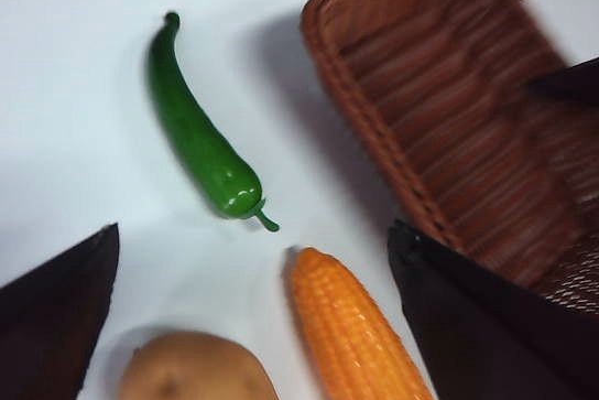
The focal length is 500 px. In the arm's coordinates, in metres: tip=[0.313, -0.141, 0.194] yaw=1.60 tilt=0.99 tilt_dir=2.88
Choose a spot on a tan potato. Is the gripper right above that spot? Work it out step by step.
Tan potato: at (182, 366)
Where the gripper would land: (125, 353)
Offset right in the picture ≈ 0.014 m
Offset up in the picture ≈ -0.014 m
Picture right, in the arm's axes = (cos(yaw), sin(yaw)) = (cos(1.60), sin(1.60)) = (-0.029, 1.000)
Picture up, in the arm's axes = (-sin(yaw), cos(yaw)) = (-1.000, -0.029)
Move = offset right · picture right + offset up · picture up = 0.014 · (-0.029, 1.000) + (-0.014) · (-1.000, -0.029) = (0.014, 0.014) m
New position = tip + move = (0.313, -0.141) + (0.014, 0.014) = (0.327, -0.127) m
Length of the move = √(0.014² + 0.014²) = 0.01980 m
Lined up (within 0.02 m)? 0.01980 < 0.02, so yes
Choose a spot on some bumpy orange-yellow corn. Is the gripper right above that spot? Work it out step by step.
Bumpy orange-yellow corn: at (362, 360)
Where the gripper would land: (125, 353)
Offset right in the picture ≈ 0.111 m
Offset up in the picture ≈ -0.005 m
Picture right, in the arm's axes = (cos(yaw), sin(yaw)) = (cos(1.60), sin(1.60)) = (-0.029, 1.000)
Picture up, in the arm's axes = (-sin(yaw), cos(yaw)) = (-1.000, -0.029)
Move = offset right · picture right + offset up · picture up = 0.111 · (-0.029, 1.000) + (-0.005) · (-1.000, -0.029) = (0.002, 0.111) m
New position = tip + move = (0.313, -0.141) + (0.002, 0.111) = (0.315, -0.030) m
Length of the move = √(0.002² + 0.111²) = 0.111 m
Lined up (within 0.02 m)? 0.111 ≥ 0.02, so no
